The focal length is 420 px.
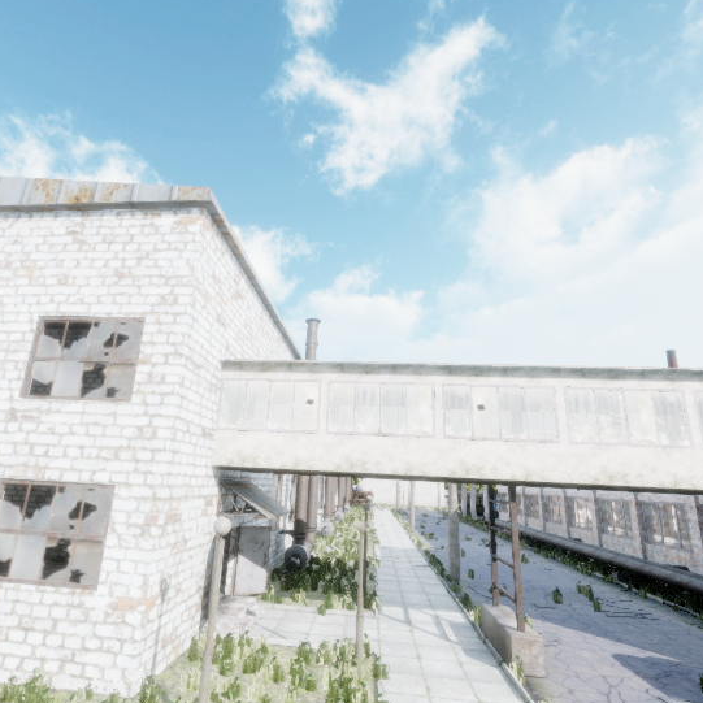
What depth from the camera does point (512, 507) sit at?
11380 mm

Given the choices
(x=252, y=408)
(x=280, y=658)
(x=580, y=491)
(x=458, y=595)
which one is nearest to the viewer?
(x=280, y=658)

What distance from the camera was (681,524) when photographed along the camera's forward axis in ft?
117

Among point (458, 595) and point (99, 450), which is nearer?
point (99, 450)

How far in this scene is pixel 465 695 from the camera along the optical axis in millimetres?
8717

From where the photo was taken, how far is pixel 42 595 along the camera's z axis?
8.13 metres

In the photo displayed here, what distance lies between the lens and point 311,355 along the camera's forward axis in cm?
2277

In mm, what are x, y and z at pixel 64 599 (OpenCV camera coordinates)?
(-5990, 5178, 8095)

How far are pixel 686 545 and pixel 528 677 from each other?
29084mm

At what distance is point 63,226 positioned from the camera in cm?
1094

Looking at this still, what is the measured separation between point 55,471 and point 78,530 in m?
11.2

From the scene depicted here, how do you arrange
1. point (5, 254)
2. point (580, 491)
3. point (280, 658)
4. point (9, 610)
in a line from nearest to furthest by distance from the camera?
point (9, 610), point (280, 658), point (5, 254), point (580, 491)

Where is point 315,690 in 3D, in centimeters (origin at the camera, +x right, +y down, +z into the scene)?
(-78, 710, 838)

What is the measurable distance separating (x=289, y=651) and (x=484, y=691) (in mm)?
4651

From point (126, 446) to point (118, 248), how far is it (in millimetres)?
5190

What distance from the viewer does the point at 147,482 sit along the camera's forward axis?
8.76 m

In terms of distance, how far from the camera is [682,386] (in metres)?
11.5

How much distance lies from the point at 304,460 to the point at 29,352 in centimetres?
749

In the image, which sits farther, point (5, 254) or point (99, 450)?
point (5, 254)

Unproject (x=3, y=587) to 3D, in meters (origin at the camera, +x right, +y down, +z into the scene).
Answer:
(-7.42, 5.04, 8.20)

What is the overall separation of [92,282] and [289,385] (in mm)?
7355

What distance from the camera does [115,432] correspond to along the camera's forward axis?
914cm

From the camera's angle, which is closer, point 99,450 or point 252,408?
point 99,450
